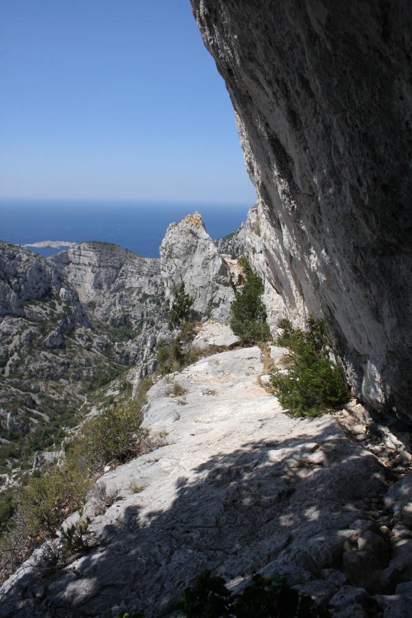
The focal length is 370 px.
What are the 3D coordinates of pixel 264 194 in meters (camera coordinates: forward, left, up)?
(8.33, -1.32, 2.57)

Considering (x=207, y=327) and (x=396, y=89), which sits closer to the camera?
(x=396, y=89)

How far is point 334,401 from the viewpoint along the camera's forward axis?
265 inches

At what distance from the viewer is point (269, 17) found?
366 centimetres

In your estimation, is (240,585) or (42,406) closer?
(240,585)

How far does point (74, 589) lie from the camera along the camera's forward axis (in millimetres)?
4055

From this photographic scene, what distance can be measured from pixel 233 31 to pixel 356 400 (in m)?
5.74

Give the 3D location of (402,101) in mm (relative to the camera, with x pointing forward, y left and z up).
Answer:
(3174, -1690, 1788)

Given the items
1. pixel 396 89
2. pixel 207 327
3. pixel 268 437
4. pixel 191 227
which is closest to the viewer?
pixel 396 89

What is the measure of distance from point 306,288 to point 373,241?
206 inches

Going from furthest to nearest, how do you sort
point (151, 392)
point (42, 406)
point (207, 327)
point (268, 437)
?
point (42, 406) → point (207, 327) → point (151, 392) → point (268, 437)

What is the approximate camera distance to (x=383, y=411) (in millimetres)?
5496

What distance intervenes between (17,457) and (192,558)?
174 ft

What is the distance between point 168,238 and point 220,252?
146 inches

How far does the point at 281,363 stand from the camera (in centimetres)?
1079

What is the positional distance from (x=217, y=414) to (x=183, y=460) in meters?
2.18

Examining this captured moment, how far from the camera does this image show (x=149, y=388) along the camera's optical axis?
1283 centimetres

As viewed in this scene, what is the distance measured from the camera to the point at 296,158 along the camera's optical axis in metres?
4.74

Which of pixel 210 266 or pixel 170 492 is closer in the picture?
pixel 170 492

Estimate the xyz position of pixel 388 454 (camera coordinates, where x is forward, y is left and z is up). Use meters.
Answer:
(5.03, -2.49, -1.98)

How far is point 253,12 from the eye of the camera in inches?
146

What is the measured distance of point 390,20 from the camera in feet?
9.41

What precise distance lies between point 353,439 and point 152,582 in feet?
11.1
